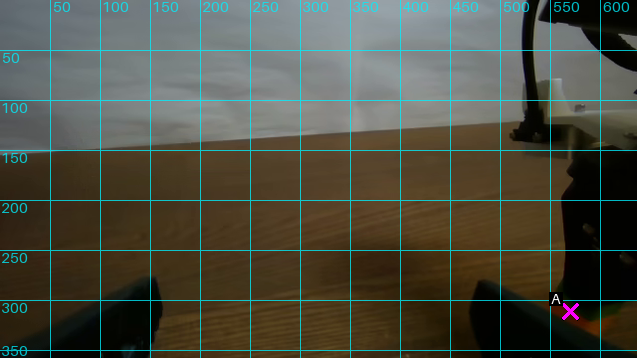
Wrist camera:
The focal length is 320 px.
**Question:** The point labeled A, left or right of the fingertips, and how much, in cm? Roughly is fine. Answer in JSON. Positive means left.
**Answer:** {"left_cm": -18}

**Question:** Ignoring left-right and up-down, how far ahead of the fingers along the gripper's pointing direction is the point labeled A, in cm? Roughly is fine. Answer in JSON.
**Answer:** {"value_cm": 10}

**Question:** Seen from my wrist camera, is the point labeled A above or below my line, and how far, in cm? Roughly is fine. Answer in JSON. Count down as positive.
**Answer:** {"down_cm": 11}

